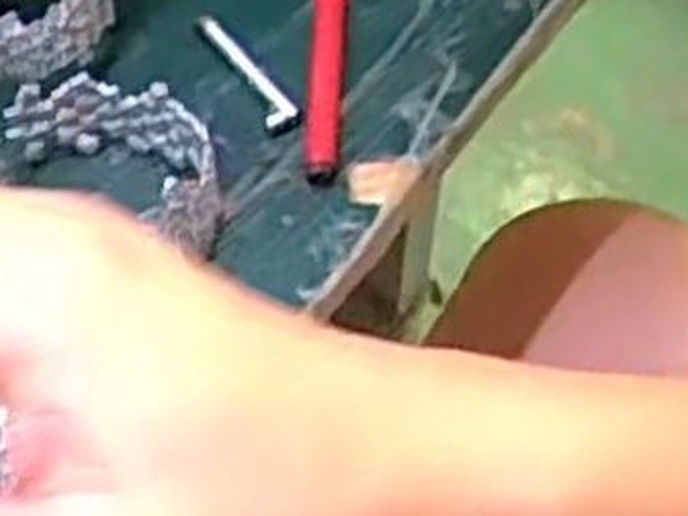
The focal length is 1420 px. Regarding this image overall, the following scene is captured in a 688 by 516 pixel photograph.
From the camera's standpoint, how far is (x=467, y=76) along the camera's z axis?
1.288 feet

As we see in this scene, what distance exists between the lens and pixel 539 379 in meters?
0.25

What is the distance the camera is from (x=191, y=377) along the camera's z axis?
203 millimetres

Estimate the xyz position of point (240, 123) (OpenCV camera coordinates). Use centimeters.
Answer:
(-2.8, -3.6, 38.3)

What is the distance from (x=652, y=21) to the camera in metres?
1.22

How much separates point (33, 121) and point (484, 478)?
0.18 m

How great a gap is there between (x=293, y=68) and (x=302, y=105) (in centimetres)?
1.2

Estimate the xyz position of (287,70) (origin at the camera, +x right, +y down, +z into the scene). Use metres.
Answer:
(-0.015, -0.051, 0.386)

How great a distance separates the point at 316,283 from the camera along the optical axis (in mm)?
361

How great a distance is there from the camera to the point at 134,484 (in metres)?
0.20

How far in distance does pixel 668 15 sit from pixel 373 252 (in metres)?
0.92

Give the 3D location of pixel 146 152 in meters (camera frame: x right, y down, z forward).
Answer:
(-0.052, -0.028, 0.375)

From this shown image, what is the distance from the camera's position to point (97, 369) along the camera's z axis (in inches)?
7.79

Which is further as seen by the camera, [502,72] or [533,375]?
[502,72]

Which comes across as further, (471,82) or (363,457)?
(471,82)

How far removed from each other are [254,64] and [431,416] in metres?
0.18

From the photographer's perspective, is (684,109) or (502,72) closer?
(502,72)

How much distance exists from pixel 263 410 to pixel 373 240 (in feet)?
0.54

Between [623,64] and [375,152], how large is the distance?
874 millimetres

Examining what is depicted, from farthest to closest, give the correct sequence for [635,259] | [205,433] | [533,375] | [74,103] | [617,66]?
[617,66], [635,259], [74,103], [533,375], [205,433]

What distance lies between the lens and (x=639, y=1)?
1.22 metres

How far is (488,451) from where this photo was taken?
0.759 feet

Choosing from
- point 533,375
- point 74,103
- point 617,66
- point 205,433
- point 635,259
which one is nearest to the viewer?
point 205,433
